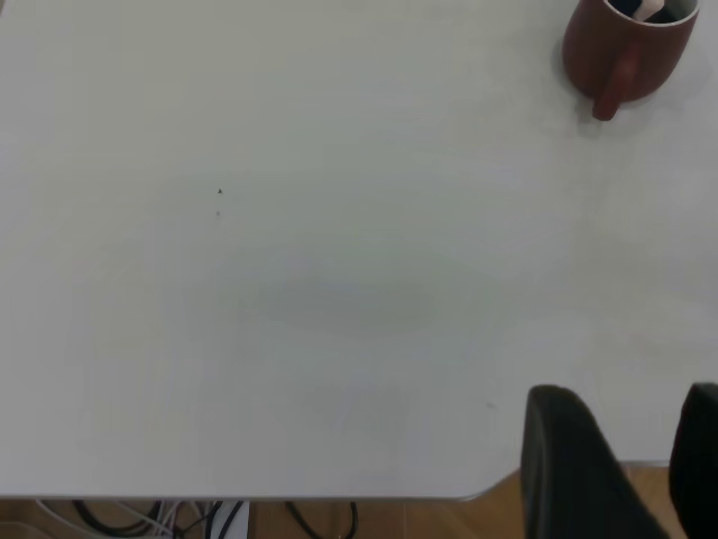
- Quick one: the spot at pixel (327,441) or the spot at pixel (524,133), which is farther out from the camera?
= spot at pixel (524,133)
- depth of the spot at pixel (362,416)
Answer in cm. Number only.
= 46.1
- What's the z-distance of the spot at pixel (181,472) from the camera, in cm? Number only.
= 44.4
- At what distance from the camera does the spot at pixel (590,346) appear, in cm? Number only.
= 48.5
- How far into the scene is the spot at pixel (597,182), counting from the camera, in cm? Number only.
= 54.4
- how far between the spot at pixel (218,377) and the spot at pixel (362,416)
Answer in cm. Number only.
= 10.2
